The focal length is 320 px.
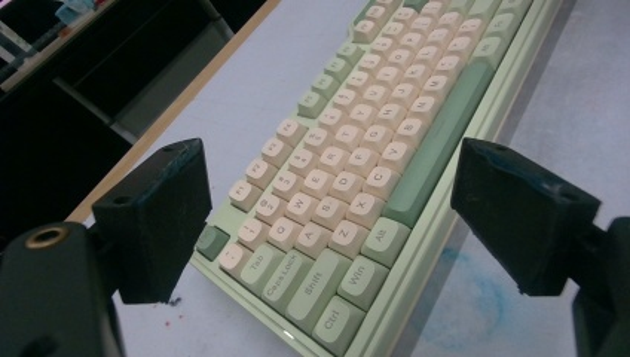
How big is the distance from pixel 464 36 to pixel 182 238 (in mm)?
222

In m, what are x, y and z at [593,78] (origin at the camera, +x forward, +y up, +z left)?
(0.191, 0.060, -0.166)

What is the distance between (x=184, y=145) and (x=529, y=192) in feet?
0.30

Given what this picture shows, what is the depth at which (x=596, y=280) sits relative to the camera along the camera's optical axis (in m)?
0.06

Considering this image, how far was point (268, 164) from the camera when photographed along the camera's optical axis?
223 mm

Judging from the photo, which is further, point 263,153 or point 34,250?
point 263,153

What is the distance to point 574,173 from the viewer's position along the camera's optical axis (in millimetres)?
165

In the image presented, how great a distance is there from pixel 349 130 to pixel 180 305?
17.5 cm

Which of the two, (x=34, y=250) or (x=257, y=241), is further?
(x=257, y=241)

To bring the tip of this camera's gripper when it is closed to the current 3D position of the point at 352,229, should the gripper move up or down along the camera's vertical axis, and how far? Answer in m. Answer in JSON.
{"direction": "down", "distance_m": 0.031}

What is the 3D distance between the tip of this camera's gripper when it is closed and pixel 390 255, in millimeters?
72

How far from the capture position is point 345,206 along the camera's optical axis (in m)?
0.18

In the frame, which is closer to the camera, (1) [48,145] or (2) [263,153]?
(2) [263,153]

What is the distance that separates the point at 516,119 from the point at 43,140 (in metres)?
1.72

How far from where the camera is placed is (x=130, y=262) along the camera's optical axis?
0.232 ft

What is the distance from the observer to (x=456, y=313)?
0.15 metres

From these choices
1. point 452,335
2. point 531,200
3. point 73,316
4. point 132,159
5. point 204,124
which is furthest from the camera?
point 132,159

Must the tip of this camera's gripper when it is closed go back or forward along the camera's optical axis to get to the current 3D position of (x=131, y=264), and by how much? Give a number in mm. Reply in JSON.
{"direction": "back", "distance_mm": 37}

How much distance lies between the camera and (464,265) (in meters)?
0.16

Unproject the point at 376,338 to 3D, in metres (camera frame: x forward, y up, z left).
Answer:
(0.144, -0.071, -0.027)

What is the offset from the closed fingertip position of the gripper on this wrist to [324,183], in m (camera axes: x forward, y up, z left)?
(0.090, -0.007, -0.001)

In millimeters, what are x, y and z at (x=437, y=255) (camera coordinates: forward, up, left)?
(168, -40, -64)

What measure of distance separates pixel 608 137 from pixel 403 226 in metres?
0.12

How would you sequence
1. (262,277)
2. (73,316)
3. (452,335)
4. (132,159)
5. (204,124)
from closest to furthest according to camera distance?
(73,316), (452,335), (262,277), (204,124), (132,159)

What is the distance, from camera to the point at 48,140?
1359 millimetres

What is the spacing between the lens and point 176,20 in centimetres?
158.5

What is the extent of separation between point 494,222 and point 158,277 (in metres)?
0.09
